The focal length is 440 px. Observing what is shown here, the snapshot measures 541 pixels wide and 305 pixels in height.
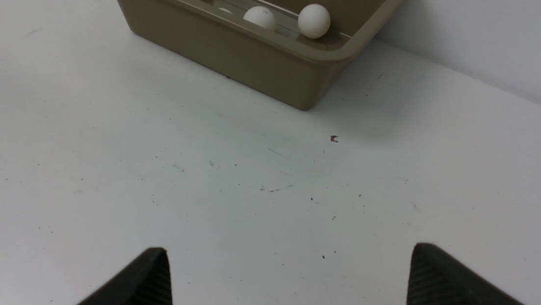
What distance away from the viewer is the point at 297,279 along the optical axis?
0.331m

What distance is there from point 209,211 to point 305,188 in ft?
0.288

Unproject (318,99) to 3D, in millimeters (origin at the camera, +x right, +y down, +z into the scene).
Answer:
(50, -54, 460)

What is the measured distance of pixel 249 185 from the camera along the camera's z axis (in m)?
0.389

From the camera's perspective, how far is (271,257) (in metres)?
0.341

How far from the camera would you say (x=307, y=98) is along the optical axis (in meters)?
0.448

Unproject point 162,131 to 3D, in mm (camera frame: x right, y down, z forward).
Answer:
(-102, -20, 425)

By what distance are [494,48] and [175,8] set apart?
0.367 meters

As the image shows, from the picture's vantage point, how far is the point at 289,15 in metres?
0.600

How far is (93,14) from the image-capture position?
1.809 ft

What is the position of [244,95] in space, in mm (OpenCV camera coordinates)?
(-27, -61, 477)

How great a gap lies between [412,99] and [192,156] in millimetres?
261

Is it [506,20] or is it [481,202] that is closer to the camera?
[481,202]

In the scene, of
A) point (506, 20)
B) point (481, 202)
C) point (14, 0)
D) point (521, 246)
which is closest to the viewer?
point (521, 246)

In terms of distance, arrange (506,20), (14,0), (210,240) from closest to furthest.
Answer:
(210,240) → (506,20) → (14,0)

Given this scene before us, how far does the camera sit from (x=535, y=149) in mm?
470

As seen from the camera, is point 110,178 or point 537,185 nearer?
point 110,178

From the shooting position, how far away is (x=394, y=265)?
13.76 inches

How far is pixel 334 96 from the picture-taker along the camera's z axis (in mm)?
494

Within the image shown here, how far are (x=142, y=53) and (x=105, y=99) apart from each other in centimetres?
8.7

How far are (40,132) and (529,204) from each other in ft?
1.486

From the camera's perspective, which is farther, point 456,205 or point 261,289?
point 456,205

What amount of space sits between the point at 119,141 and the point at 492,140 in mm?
377
